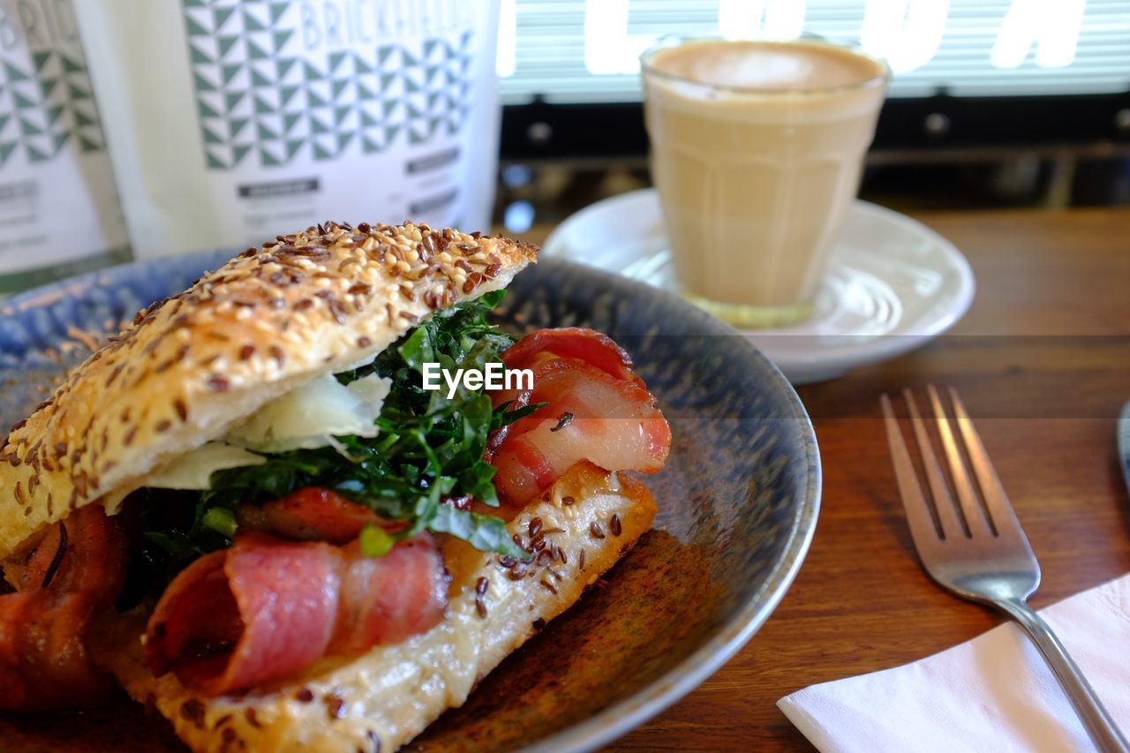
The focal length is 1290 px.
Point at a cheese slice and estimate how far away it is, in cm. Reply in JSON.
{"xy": [279, 431], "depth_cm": 25.5}
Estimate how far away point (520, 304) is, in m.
0.365
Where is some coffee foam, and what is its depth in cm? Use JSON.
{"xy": [766, 65], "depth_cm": 42.3}
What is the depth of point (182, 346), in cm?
24.5
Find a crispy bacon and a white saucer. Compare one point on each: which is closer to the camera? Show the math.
Crispy bacon: pixel (289, 608), depth ≈ 23.7 cm
White saucer: pixel (851, 301), depth ≈ 44.8 cm
Compare the depths: 23.7 < 44.8
Closer to the camera: crispy bacon
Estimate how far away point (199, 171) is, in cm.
42.0
